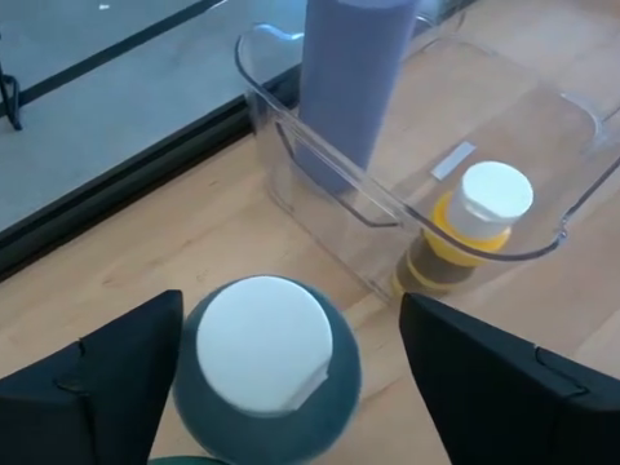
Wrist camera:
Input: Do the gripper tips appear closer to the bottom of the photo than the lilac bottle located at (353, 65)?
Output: Yes.
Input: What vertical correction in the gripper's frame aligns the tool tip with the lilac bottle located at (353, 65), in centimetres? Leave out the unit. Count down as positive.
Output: -6.4
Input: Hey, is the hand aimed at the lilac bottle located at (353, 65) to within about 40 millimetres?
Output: No.
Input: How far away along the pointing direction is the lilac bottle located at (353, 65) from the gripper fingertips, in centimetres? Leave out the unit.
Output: 11.1
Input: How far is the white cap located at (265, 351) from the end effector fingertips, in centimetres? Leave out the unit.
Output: 2.8
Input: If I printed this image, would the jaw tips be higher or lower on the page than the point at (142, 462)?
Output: Higher.
